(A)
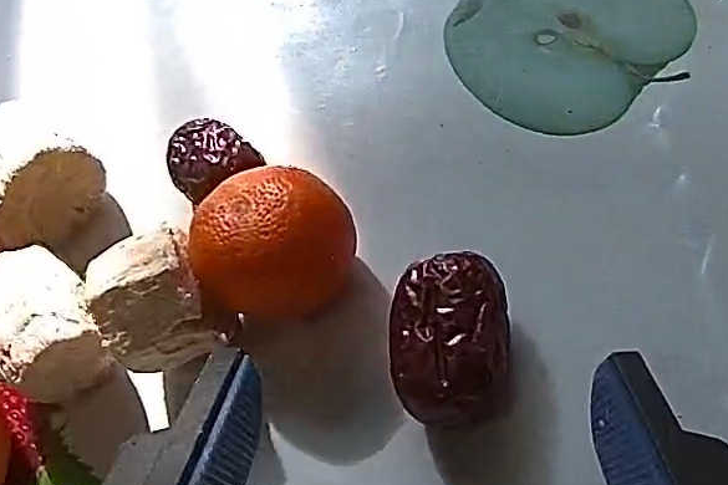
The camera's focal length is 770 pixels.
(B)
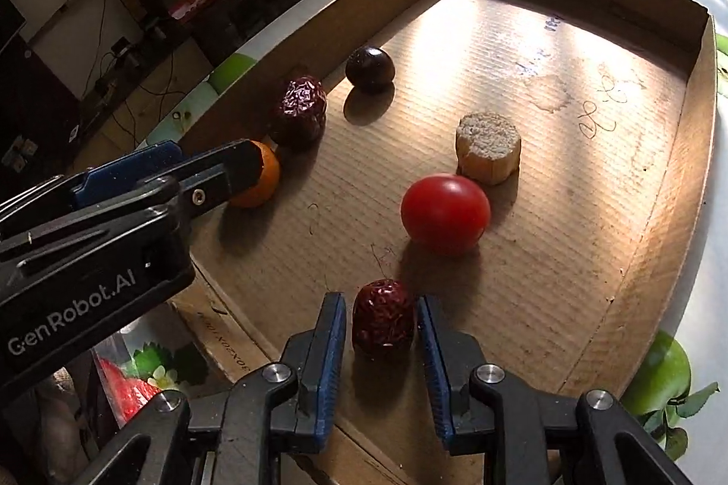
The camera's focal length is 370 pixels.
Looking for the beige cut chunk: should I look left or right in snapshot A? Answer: Left.
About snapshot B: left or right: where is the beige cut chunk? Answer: Right.
